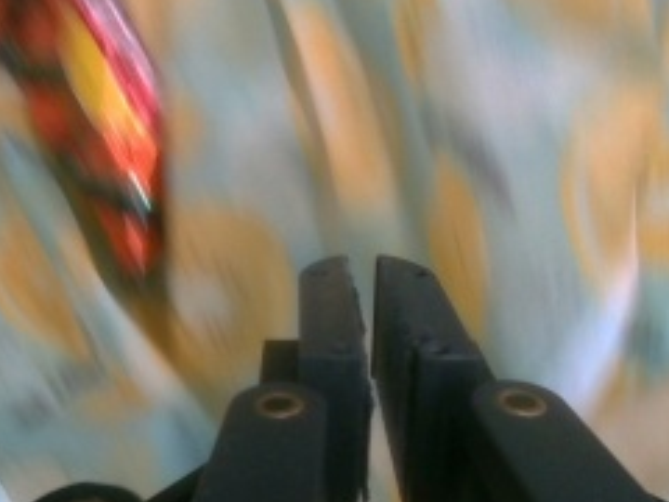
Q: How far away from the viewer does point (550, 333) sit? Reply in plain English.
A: It's about 7.4 inches away.
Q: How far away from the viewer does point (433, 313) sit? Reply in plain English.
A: It's about 3.4 inches away.
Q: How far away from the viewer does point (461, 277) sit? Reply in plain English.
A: It's about 7.4 inches away.
